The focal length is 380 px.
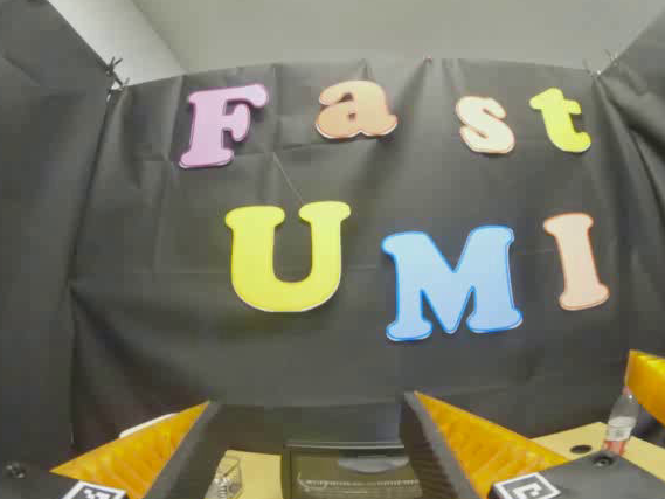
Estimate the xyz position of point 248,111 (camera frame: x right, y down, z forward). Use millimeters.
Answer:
(-290, -552, 1208)

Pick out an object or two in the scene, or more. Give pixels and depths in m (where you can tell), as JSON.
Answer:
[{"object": "clear container", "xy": [224, 482]}, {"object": "small bottle", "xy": [620, 424]}, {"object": "oven", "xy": [354, 479], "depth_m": 0.535}]

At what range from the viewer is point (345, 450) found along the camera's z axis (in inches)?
21.30

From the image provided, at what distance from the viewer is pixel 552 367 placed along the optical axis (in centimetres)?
87.1

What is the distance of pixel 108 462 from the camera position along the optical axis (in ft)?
0.27

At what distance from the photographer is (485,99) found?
1170 mm

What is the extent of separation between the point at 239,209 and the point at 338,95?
0.58 m

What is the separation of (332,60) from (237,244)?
0.91 m

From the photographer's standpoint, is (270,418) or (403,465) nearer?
(403,465)

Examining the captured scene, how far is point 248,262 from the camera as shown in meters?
1.02

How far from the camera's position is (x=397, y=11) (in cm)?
214.4

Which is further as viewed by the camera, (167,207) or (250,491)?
(167,207)

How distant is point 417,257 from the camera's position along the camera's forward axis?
1006 mm

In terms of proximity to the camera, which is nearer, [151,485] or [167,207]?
[151,485]

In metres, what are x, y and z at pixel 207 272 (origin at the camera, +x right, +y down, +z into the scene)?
(-0.353, 0.078, 1.014)

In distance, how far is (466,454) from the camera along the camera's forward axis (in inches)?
3.81

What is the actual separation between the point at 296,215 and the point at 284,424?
26.40 inches

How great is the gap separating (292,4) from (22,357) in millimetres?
2786
